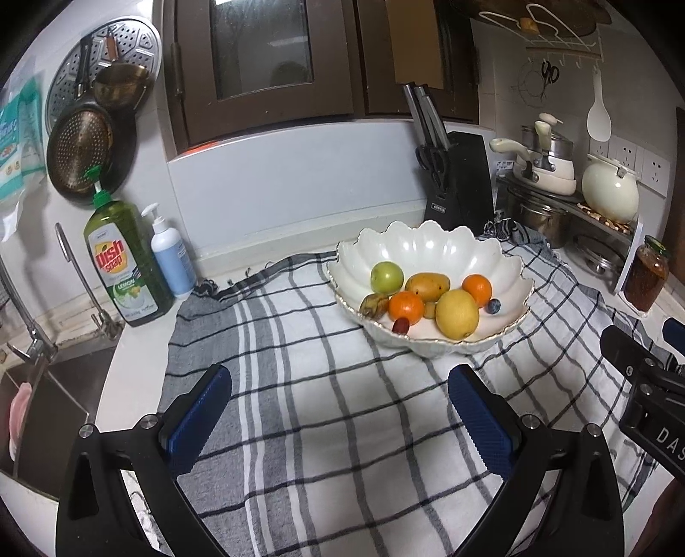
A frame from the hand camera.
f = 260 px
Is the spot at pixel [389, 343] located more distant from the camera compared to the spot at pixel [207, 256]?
No

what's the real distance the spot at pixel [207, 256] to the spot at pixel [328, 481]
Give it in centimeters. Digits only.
45.3

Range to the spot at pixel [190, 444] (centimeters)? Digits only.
6.5

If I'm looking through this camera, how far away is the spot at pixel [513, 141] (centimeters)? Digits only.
36.8

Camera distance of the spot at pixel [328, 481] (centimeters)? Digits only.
19.1

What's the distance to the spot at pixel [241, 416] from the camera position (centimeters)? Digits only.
25.0

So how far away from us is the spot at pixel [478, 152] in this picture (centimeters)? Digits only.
41.7

